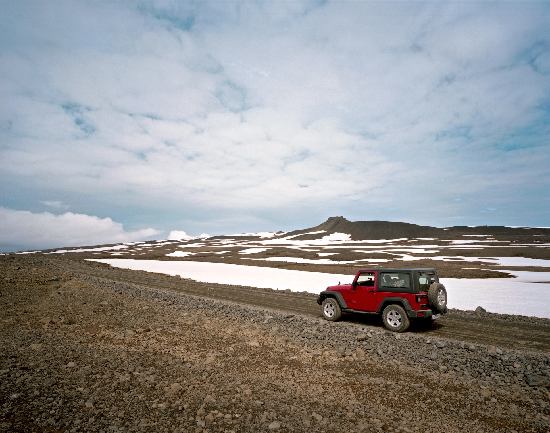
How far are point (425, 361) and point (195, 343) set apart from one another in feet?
23.0

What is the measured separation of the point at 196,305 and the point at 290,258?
63.7 m

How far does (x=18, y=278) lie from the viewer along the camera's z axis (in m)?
19.4

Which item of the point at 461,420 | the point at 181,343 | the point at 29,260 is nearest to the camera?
the point at 461,420

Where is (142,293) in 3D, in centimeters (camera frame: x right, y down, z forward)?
(-916, 537, 1891)

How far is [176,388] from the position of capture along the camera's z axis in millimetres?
6006

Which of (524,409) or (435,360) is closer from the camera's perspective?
(524,409)

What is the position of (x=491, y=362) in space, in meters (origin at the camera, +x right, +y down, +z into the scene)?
(6.01, 4.10, 7.65)

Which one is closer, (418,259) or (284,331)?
(284,331)

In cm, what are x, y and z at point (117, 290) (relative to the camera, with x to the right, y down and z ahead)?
(-1115, 532, 1935)

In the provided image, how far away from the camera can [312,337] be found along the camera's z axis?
997 centimetres

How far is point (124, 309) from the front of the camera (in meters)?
13.5

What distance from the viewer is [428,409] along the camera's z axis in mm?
5563

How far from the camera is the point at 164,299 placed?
56.7 ft

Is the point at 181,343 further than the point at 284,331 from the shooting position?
No

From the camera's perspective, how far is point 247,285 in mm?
29460

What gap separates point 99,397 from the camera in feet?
17.9

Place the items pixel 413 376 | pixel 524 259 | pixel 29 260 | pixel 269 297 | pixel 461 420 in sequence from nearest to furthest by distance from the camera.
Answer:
pixel 461 420 → pixel 413 376 → pixel 269 297 → pixel 29 260 → pixel 524 259

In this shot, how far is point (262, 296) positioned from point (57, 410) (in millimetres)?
16624

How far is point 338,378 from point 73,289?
18454mm

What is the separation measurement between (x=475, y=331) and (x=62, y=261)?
223 feet

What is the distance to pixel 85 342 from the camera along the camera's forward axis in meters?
8.49

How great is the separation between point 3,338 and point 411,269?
13789mm
